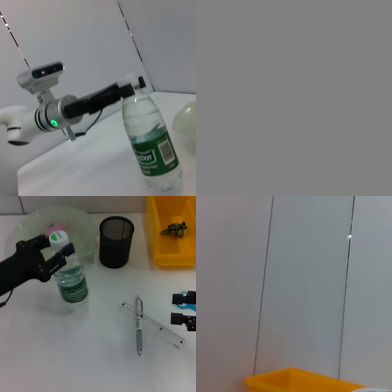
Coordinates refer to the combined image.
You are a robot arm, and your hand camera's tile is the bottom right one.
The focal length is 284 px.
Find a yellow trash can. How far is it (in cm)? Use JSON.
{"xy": [295, 378], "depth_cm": 58.9}
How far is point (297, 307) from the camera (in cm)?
66.7
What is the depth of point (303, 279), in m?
0.68
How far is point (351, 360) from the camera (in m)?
0.86
